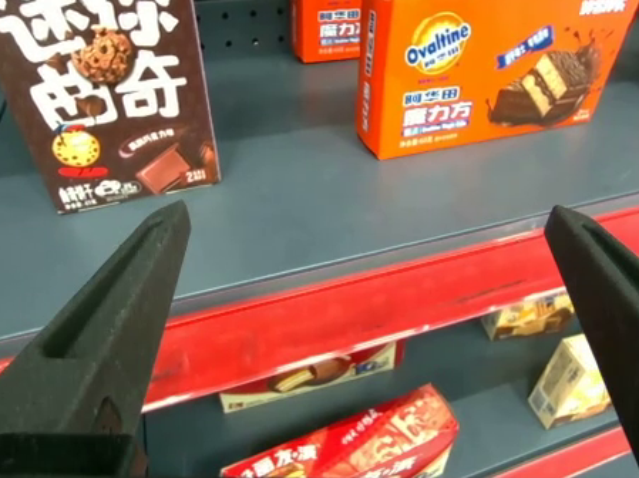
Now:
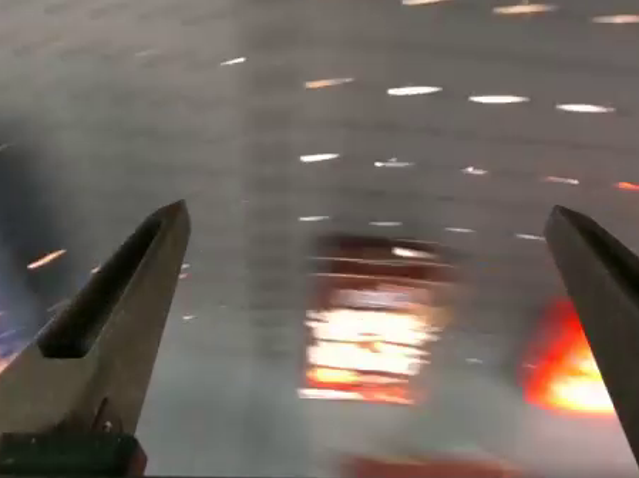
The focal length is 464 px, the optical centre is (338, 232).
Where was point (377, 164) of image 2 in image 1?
out of view
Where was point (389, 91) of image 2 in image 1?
out of view
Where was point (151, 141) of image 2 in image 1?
out of view
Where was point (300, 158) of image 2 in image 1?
out of view
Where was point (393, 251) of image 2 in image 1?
out of view
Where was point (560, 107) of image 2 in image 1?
out of view
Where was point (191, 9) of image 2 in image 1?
out of view
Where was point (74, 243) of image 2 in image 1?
out of view
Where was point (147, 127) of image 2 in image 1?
out of view
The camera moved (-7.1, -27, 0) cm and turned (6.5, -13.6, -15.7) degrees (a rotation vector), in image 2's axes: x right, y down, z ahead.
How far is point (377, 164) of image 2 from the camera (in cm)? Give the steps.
In image 1: out of view, so can't triangulate
Depth by eye ≈ 31.2 cm
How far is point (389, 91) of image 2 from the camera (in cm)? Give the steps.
In image 1: out of view, so can't triangulate
Depth by eye ≈ 28.1 cm
